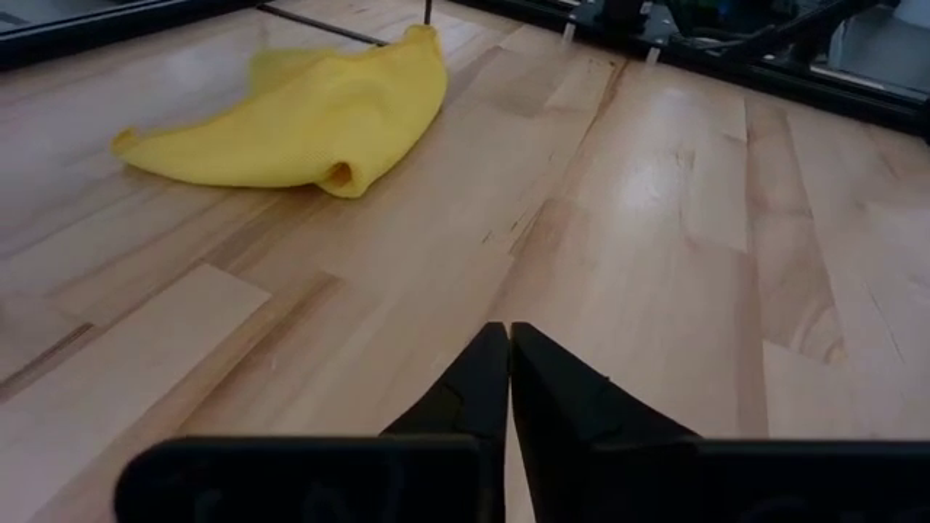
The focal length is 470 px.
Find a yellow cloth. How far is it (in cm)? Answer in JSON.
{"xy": [334, 115], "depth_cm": 29.9}
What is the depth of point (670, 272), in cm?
28.5
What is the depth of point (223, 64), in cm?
39.7
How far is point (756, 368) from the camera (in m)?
0.239
